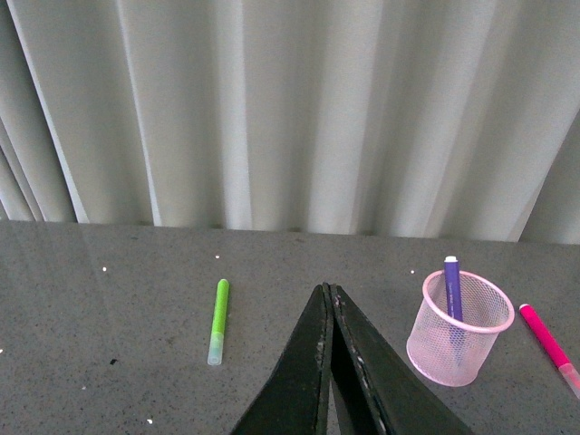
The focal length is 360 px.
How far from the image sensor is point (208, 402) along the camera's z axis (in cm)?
36.7

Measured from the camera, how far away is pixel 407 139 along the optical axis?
1.922ft

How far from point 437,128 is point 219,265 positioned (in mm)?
391

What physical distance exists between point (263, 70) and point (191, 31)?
113 mm

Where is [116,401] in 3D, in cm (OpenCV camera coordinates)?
(-17.5, 18.2, 36.2)

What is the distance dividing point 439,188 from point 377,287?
200 millimetres

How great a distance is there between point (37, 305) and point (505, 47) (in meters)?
0.730

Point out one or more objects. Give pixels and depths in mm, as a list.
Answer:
- purple pen (452, 288): 392 mm
- cup (458, 331): 348 mm
- pink pen (548, 336): 445 mm

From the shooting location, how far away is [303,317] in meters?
0.082

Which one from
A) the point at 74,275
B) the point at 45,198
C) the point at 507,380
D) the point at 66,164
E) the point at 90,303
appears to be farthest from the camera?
the point at 45,198

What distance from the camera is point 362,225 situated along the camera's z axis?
0.671m

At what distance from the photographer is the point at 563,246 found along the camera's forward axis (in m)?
0.655

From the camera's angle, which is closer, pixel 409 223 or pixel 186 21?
pixel 186 21

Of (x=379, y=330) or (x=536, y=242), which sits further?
(x=536, y=242)

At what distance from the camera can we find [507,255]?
2.041 feet

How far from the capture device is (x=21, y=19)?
1.497 ft

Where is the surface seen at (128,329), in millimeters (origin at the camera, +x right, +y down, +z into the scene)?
(-198, 132, 442)

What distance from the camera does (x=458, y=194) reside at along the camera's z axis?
64.3 centimetres
